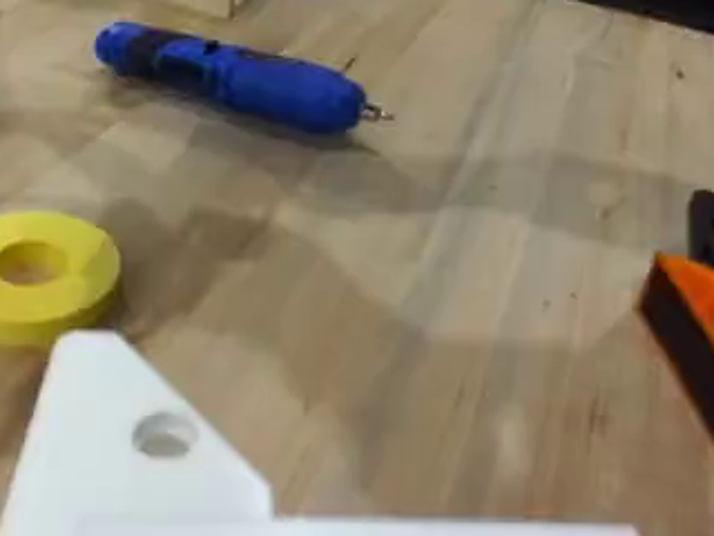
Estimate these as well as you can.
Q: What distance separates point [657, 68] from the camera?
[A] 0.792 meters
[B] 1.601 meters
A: A
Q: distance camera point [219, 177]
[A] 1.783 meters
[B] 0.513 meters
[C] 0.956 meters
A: B
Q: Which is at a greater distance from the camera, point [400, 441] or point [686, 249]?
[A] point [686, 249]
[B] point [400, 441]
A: A
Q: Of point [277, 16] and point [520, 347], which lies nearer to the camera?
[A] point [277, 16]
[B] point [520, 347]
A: B
